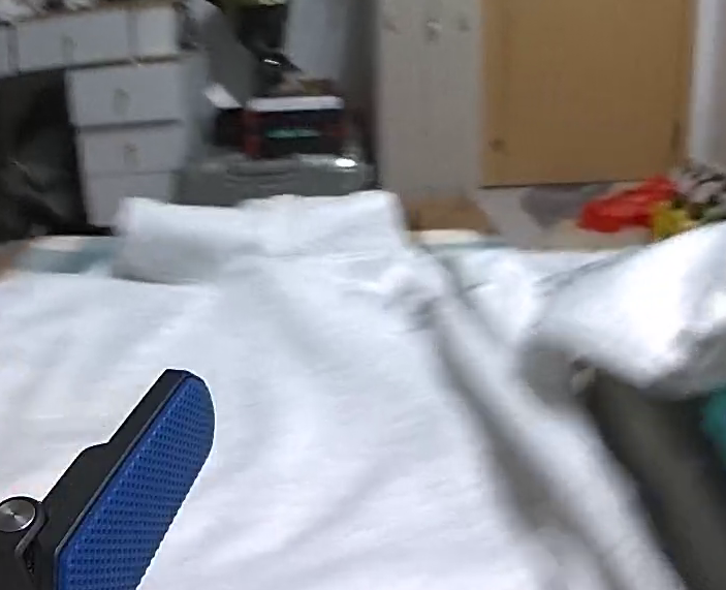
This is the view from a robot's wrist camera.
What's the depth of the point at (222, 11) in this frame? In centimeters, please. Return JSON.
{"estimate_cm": 174.7}
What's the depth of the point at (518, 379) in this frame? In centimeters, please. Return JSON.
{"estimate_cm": 40.9}
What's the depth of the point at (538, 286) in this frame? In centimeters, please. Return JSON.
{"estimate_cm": 54.6}
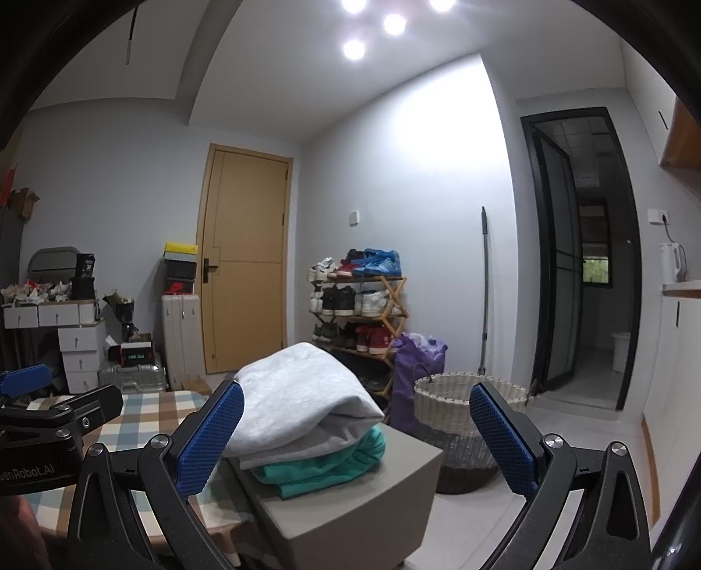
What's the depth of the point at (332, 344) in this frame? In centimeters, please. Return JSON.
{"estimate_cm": 169.5}
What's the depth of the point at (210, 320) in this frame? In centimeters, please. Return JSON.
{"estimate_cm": 194.3}
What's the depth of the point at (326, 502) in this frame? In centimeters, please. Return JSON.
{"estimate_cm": 32.6}
